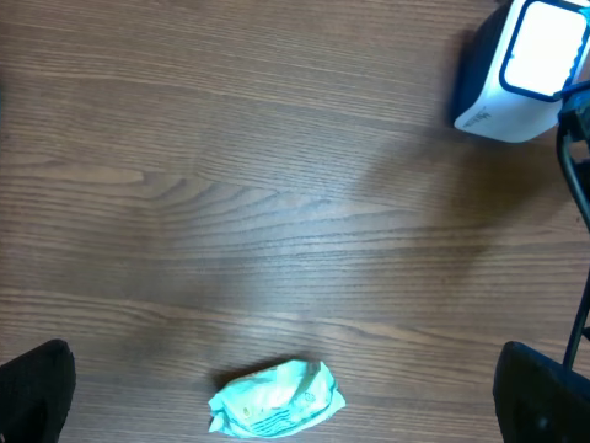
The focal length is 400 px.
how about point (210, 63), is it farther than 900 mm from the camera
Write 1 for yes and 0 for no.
0
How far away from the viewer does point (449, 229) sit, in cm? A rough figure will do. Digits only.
43
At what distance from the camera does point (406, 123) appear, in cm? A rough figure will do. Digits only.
43
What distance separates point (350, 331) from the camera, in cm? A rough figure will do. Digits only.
41
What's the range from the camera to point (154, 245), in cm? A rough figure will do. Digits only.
38
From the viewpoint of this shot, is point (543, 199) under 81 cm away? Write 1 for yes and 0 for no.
1
